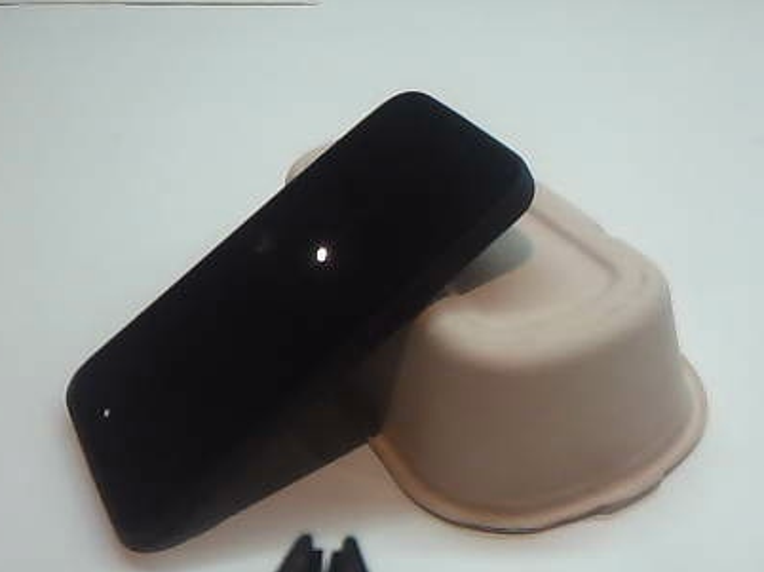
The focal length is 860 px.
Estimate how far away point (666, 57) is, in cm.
53.0
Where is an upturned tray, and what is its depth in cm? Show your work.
Location: (552, 363)
Opposite edges: (437, 516), (659, 271)
Apparent size = √((659 - 437)² + (516 - 271)²) = 331 px
Real size ≈ 10.0 cm
Depth = focal length · real size / apparent size = 860 · 10.0 / 331 = 26.0 cm
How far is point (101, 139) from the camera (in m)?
0.47
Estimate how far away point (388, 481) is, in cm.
27.0
